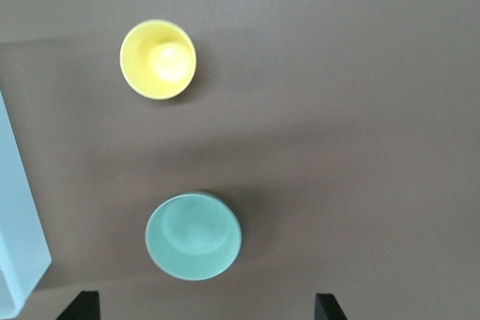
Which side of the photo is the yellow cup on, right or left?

Left

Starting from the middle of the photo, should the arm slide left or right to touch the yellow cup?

Left

